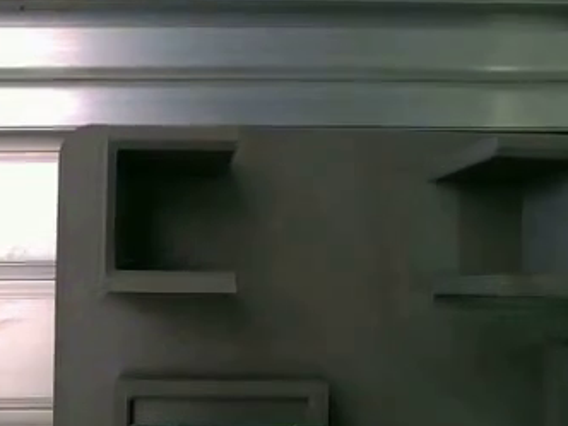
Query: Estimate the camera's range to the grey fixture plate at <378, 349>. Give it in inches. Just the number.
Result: 7.8
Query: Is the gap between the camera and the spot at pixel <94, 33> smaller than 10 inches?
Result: Yep
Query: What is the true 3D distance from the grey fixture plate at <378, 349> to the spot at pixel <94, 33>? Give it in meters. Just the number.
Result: 0.125
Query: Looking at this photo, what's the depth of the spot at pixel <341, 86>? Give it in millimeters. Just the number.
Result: 212
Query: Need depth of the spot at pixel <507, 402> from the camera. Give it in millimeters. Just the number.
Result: 205
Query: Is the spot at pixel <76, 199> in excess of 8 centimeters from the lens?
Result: Yep
